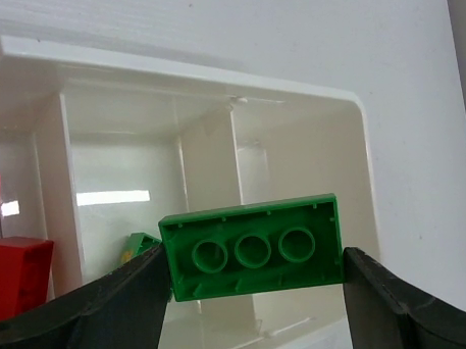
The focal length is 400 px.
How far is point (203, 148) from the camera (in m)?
0.245
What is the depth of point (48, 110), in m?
0.180
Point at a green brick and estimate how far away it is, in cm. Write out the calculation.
Position in the image: (274, 246)
Edge pixels: (168, 259), (340, 238)
Size in pixels = sqrt((340 - 168)**2 + (259 - 238)**2) = 173 px
True size ~ 6.0 cm
Distance from the camera = focal length * true size / size in pixels = 400 * 6.0 / 173 = 13.9 cm
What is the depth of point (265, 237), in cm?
13.7
